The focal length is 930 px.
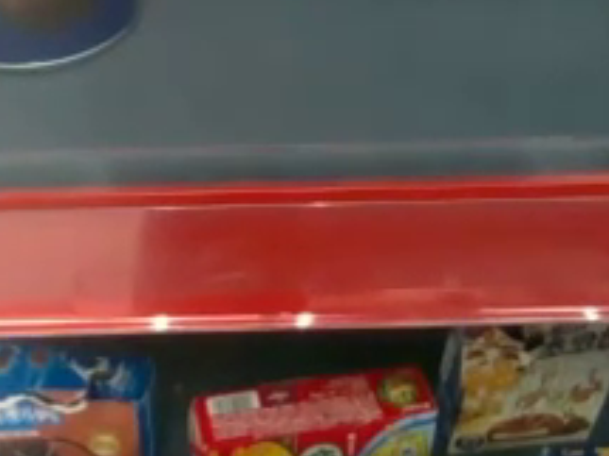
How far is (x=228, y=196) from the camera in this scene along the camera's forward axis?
0.775ft

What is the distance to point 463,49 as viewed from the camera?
0.28 meters

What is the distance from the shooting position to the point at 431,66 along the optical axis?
0.27 meters

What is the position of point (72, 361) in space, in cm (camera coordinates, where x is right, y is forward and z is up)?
(-14.2, 54.7, -8.1)

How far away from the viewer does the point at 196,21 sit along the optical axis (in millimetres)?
284

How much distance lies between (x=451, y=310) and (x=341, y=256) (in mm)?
34

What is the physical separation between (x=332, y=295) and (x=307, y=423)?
12.66 inches

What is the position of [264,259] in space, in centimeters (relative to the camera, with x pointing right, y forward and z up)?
(-1.1, 24.2, -0.8)

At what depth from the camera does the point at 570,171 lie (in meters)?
0.25

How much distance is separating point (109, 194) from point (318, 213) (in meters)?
0.05

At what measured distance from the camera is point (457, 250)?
248 millimetres

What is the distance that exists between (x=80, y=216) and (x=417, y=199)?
3.37 inches

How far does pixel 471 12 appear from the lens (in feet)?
0.97

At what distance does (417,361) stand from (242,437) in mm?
139

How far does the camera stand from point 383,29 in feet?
0.94

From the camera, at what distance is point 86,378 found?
1.783 feet

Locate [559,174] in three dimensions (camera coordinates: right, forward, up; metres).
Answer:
(0.064, 0.251, 0.013)

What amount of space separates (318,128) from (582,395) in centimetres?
43.5
